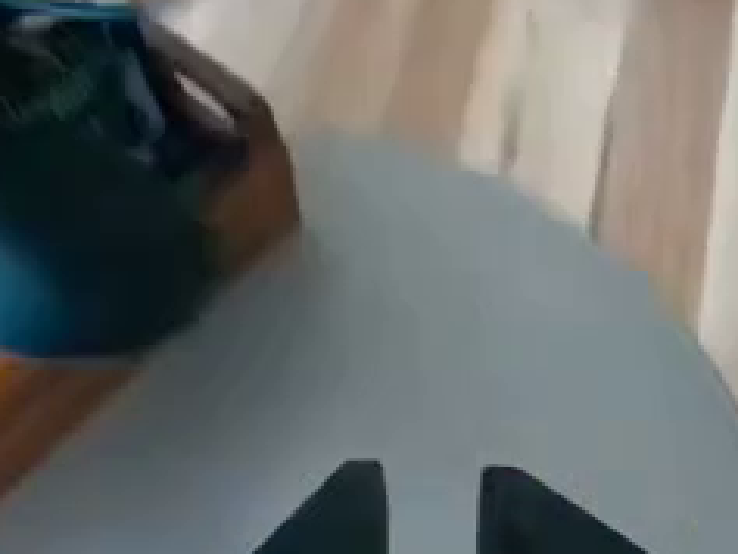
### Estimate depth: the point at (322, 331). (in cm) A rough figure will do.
Approx. 37 centimeters.

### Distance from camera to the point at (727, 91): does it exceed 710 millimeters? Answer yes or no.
No.

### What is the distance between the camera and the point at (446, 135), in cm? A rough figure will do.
Approx. 42 centimeters.

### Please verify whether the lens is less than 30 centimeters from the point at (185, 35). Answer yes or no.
No.

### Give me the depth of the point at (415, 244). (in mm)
Approx. 392 millimeters.

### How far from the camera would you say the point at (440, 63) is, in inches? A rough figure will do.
Approx. 17 inches.

